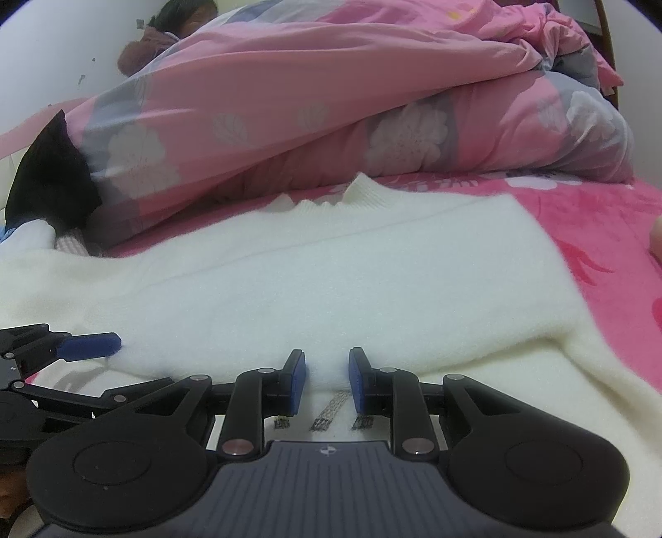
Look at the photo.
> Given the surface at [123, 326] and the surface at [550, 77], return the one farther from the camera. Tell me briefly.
The surface at [550, 77], by depth.
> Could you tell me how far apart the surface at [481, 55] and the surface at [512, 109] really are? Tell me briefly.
Close to 9.7cm.
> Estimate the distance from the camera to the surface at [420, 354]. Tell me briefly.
Around 14.0cm.
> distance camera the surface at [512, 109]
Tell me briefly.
Estimated at 34.6cm.
